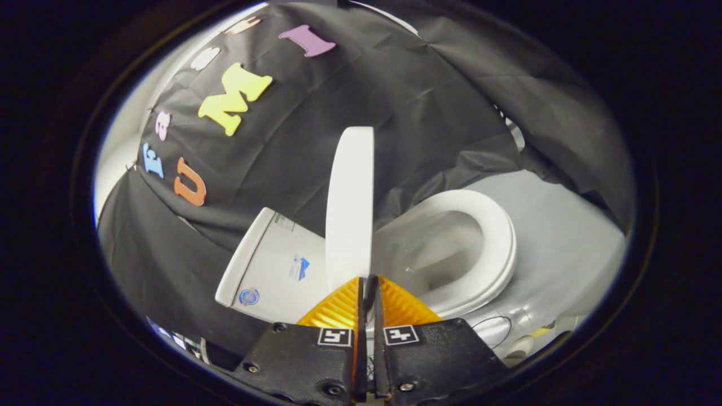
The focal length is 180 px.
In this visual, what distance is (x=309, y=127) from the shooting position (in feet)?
2.569

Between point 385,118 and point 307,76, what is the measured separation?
1.569 feet

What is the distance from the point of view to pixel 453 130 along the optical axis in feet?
2.666

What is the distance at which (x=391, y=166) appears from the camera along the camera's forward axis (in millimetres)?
999

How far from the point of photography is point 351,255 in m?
0.133

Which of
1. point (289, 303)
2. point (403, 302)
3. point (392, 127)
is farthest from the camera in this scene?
point (392, 127)

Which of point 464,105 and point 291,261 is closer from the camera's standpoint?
point 291,261

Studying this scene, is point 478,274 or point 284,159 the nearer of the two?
point 478,274

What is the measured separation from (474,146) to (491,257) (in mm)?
832

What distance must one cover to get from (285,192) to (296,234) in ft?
1.762

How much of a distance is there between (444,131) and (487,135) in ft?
0.802

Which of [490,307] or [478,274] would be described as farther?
[490,307]

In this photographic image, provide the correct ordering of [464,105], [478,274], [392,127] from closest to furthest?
[478,274]
[464,105]
[392,127]

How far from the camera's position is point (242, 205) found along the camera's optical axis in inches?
36.18

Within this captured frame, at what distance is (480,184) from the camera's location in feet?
2.751

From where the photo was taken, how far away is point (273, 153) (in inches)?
31.97

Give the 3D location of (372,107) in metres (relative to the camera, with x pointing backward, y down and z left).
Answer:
(-0.788, -0.566, -0.032)

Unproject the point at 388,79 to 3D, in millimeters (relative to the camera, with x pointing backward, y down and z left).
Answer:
(-682, -721, -110)

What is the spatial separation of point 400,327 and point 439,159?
1054 mm

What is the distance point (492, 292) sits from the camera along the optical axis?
8.68 inches

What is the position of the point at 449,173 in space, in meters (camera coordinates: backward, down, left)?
(-1.000, -0.218, -0.500)

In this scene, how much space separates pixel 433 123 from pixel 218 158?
1199mm

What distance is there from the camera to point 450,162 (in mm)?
959
